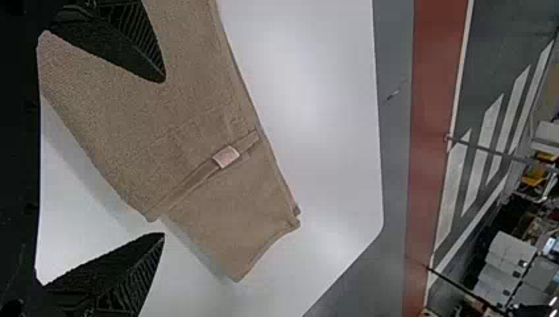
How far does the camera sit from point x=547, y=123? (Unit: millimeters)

6092 mm

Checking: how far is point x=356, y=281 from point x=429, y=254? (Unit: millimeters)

2165 mm

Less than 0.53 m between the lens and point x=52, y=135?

Yes

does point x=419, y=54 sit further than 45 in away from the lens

Yes

